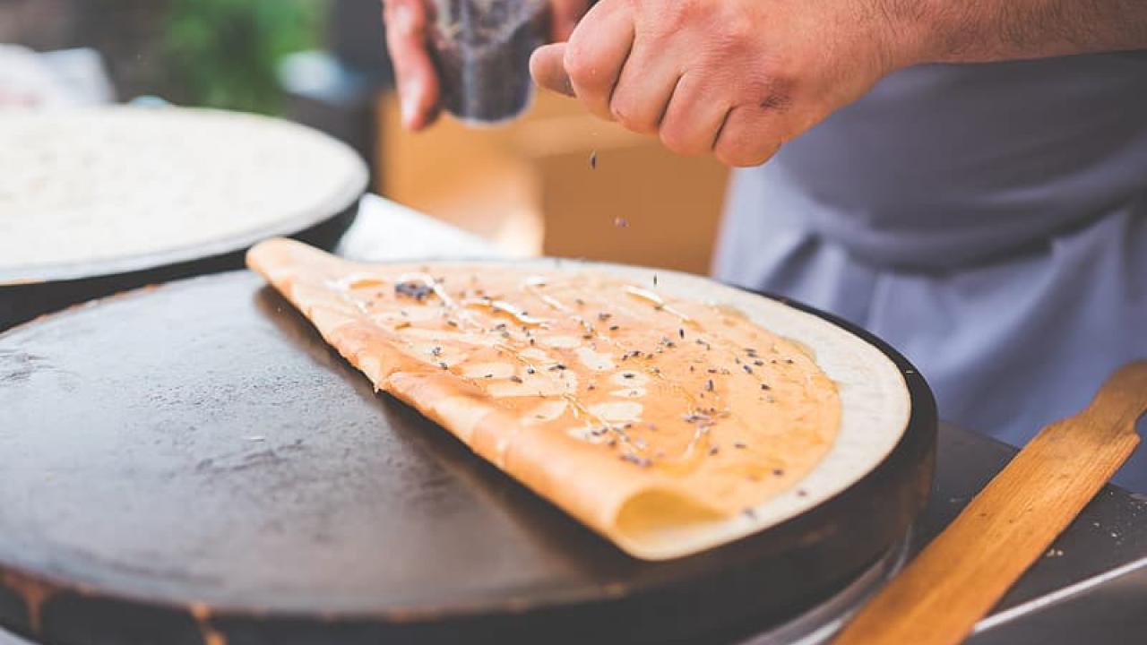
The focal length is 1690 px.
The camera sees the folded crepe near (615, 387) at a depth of 0.844 m.
